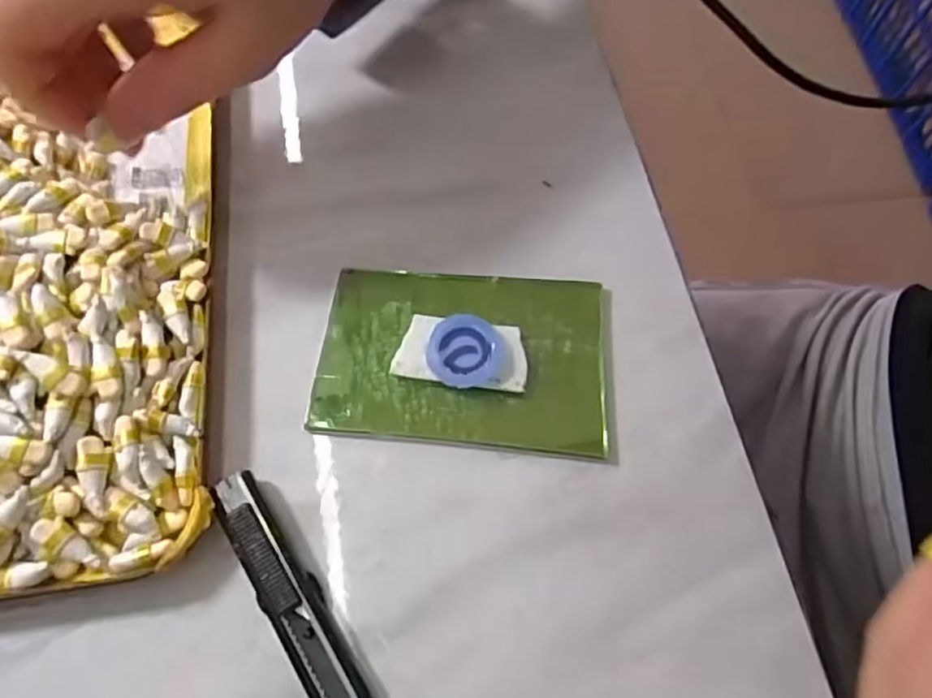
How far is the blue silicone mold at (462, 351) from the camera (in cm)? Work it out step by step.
Endpoints: (425, 351), (508, 351)
Physical size: about 3.0 cm
Size in the image = 508 - 425 = 83 px
Focal length: about 640 px
Distance from the camera = focal length * physical size / size in the image = 640 * 3.0 / 83 = 23.1 cm
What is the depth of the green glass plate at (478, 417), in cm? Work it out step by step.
Endpoints: (319, 351), (609, 378)
Physical size: about 10.7 cm
Size in the image = sqrt((609 - 319)^2 + (378 - 351)^2) = 291 px
Distance from the camera = focal length * physical size / size in the image = 640 * 10.7 / 291 = 23.5 cm
